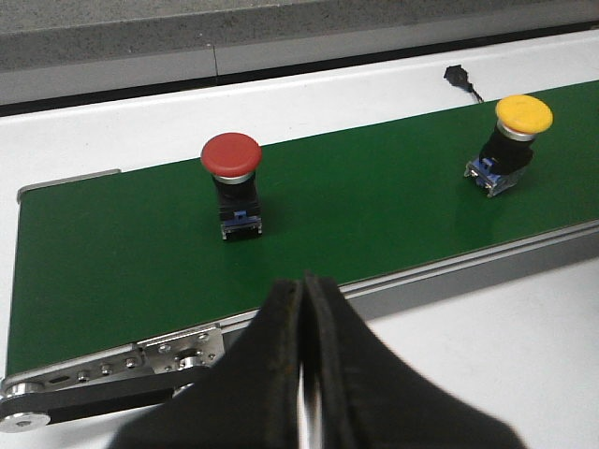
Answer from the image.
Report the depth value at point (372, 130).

The depth is 41.1 cm.

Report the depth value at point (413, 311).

The depth is 37.6 cm.

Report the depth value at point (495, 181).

The depth is 34.5 cm.

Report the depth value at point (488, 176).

The depth is 34.8 cm.

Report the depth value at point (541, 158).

The depth is 39.3 cm.

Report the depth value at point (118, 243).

The depth is 33.2 cm.

